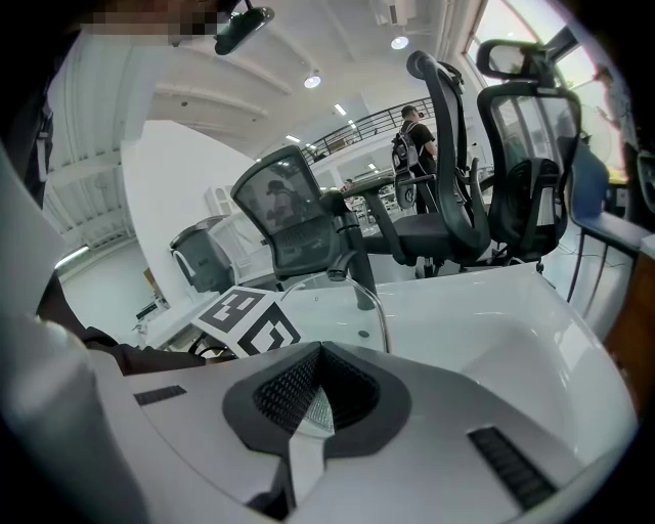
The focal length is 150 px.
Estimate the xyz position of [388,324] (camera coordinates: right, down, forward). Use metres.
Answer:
(0.110, 0.097, 0.239)

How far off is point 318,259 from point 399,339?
0.580 meters

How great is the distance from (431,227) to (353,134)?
5429 millimetres

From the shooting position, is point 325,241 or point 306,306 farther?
point 325,241

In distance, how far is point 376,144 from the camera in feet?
12.861

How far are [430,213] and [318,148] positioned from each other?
559.5cm

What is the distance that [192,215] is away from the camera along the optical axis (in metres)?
1.870

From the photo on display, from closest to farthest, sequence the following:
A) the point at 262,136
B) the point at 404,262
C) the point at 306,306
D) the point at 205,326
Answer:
the point at 205,326, the point at 306,306, the point at 404,262, the point at 262,136

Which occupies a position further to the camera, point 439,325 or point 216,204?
point 216,204

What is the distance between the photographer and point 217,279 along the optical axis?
1168 millimetres

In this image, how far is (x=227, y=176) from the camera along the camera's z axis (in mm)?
2482

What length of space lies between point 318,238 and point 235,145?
16.623ft

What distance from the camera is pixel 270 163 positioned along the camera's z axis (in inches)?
21.31

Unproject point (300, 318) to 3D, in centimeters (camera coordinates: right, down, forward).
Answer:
(-5.2, 11.8, 34.3)

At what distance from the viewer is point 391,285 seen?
1.029 ft

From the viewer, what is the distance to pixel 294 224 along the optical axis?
0.779 m

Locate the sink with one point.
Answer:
(491, 339)

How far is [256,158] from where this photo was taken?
166.47 inches
